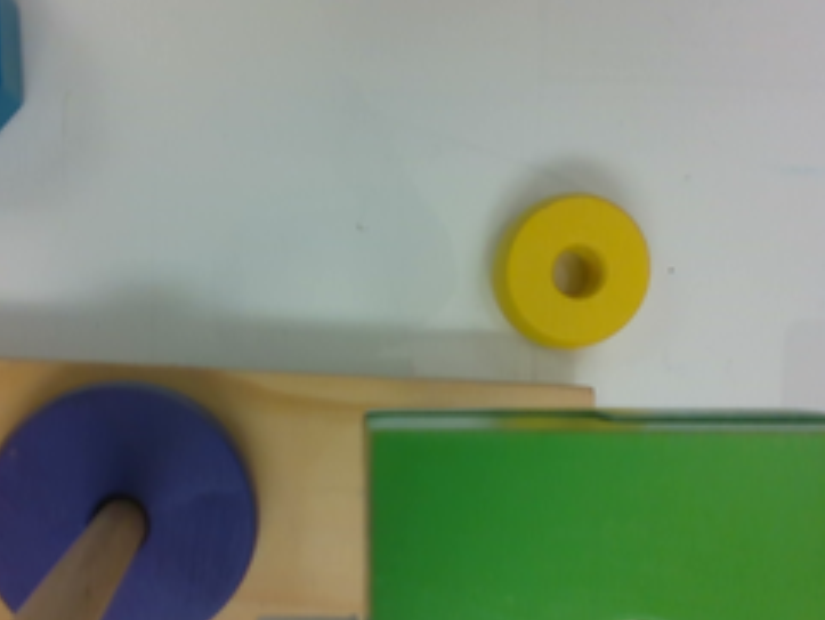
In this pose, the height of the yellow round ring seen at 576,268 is 2cm.
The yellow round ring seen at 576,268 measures 5cm across.
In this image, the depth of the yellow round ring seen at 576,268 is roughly 33cm.
